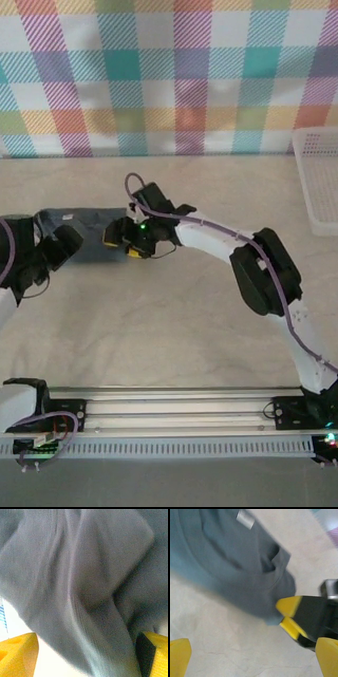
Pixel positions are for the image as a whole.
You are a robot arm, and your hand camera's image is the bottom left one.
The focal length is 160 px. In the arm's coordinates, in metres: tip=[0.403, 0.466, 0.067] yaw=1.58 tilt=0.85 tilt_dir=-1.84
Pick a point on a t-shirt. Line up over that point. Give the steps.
T-shirt: pixel (78, 563)
Spot straight below the gripper: (129, 615)
Offset right in the image ≈ -0.009 m
Offset up in the image ≈ 0.044 m
Image right, in the arm's axes = (cos(yaw), sin(yaw)) = (cos(1.58), sin(1.58)) = (-0.009, 1.000)
Image up, in the arm's axes = (-sin(yaw), cos(yaw)) = (-1.000, -0.009)
Move = offset right * image right + offset up * image up = -0.009 * (-0.009, 1.000) + 0.044 * (-1.000, -0.009) = (-0.044, -0.009) m
New position = tip + move = (0.403, 0.466) + (-0.044, -0.009) = (0.359, 0.457) m
Distance to move = sqrt((-0.044)^2 + (-0.009)^2) = 0.045 m
Already lined up (within 0.02 m)? 0.045 >= 0.02, so no
